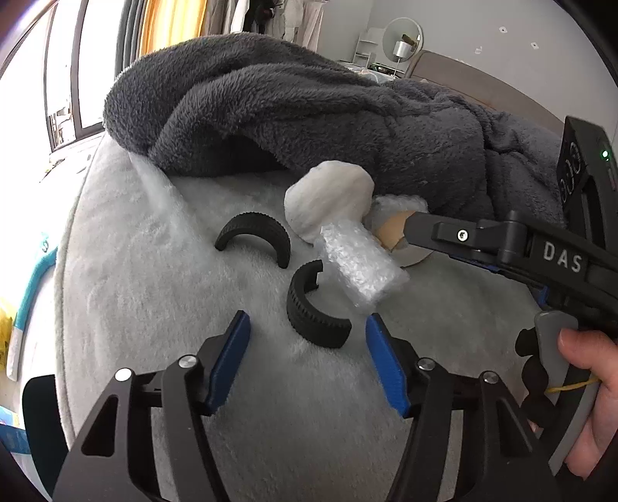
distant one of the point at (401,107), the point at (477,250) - the point at (401,107)
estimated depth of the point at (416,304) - 14.8cm
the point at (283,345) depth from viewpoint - 10.8cm
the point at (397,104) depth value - 21.6cm
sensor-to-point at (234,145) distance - 18.0cm
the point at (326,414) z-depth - 8.6cm
